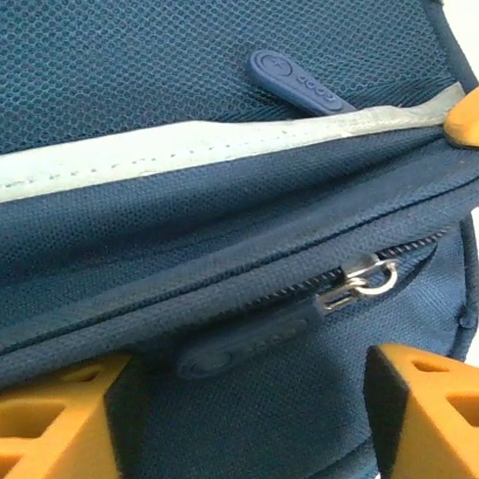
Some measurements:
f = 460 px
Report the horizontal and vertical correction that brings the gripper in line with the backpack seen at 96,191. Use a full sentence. Getting the TCP in line with the backpack seen at 96,191 takes 2.9 cm left and 3.8 cm up.
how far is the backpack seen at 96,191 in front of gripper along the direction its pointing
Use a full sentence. To be level with the backpack seen at 96,191, the gripper must still advance 0.6 cm.
